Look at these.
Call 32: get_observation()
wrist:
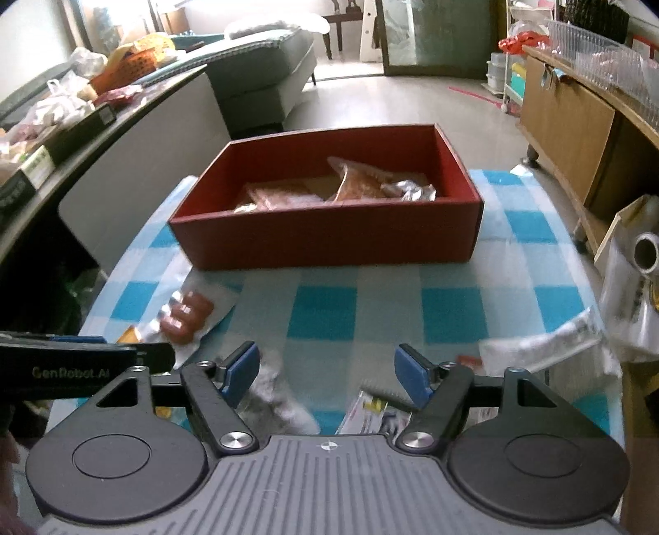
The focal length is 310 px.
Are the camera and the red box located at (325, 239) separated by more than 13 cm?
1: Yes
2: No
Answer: 1
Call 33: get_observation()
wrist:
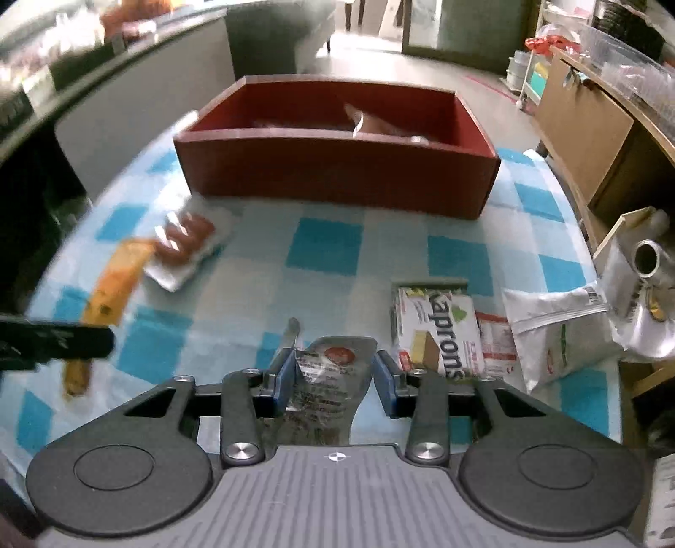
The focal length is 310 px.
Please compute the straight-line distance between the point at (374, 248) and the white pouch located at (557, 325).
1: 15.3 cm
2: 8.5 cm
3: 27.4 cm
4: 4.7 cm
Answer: 1
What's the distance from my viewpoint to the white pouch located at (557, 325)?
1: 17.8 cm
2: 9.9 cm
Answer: 1
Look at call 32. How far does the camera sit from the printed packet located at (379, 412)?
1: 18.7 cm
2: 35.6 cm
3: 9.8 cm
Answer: 1
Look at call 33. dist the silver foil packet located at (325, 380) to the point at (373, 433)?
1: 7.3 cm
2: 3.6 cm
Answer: 1
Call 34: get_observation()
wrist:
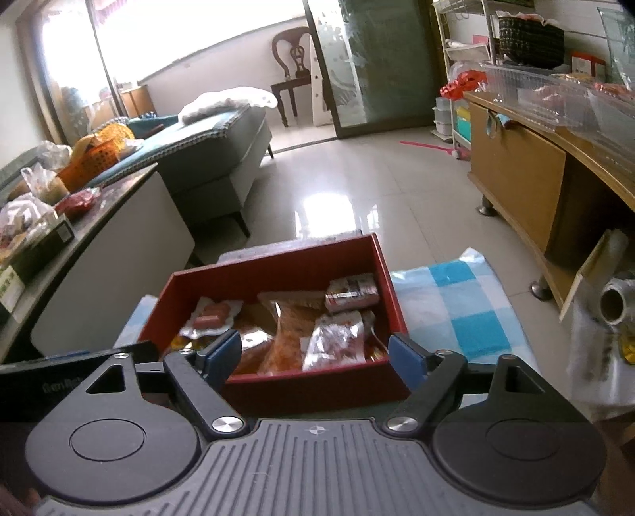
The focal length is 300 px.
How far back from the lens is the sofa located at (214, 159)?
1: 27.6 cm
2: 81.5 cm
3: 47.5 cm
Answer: 2
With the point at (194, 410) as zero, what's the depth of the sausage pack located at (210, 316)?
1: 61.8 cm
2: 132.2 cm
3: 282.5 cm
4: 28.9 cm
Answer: 4
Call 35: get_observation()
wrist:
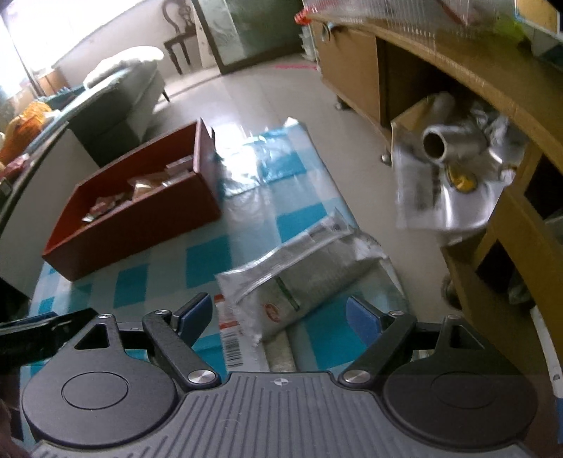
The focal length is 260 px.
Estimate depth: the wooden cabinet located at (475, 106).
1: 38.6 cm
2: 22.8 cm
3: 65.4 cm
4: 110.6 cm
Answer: 1
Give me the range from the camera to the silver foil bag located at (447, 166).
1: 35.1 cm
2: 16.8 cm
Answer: 1
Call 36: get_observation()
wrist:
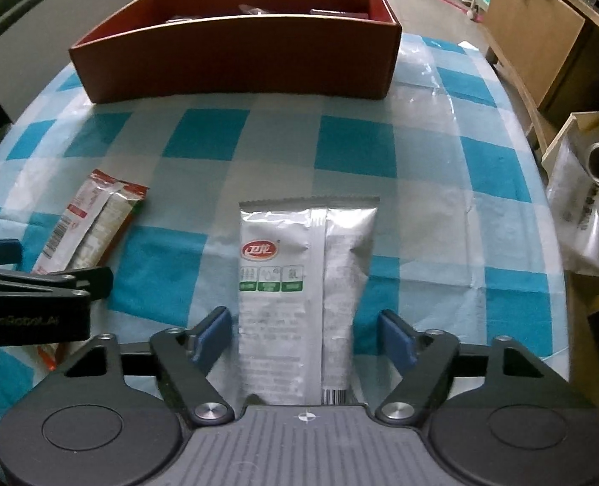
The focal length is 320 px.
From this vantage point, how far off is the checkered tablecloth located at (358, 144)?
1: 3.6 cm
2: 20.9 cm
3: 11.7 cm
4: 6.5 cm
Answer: 2
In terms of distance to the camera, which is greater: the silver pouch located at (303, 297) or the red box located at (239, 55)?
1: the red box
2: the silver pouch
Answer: 1
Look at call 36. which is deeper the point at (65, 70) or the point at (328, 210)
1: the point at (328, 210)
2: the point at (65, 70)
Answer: 2
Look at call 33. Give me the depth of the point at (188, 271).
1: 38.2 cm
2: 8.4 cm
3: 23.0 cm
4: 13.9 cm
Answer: 3
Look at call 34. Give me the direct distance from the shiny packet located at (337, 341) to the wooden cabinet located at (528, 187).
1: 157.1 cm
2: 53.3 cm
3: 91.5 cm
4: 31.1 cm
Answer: 2
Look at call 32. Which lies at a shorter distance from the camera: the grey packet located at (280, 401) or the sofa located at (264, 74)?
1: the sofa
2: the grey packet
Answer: 2
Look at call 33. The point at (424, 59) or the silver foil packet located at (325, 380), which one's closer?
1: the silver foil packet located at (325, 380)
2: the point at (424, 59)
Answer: 1
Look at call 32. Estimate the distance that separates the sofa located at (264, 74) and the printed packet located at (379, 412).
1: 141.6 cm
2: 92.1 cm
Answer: 2
